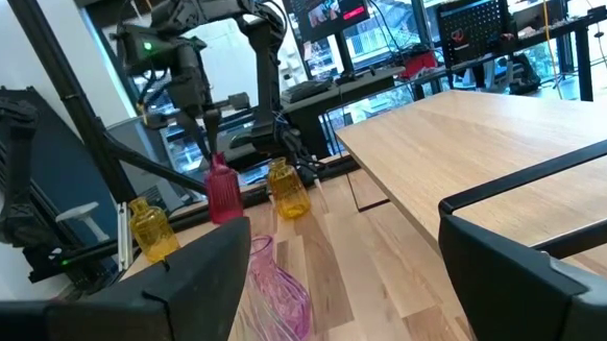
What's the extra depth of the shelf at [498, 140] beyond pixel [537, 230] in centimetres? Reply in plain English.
Something like 12.0cm.

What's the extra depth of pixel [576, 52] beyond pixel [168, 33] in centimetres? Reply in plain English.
Something like 223.1cm.

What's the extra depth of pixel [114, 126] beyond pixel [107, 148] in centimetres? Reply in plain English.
Something like 99.9cm.

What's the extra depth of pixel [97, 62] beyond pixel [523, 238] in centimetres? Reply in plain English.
Something like 301.6cm.

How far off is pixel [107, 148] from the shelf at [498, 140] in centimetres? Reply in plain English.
The distance is about 72.6cm.

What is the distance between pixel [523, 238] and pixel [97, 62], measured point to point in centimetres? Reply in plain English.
~376.0cm

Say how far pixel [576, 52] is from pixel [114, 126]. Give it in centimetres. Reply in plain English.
approx 354.4cm

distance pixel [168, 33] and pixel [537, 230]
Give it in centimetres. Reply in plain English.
Approximately 57.5cm.

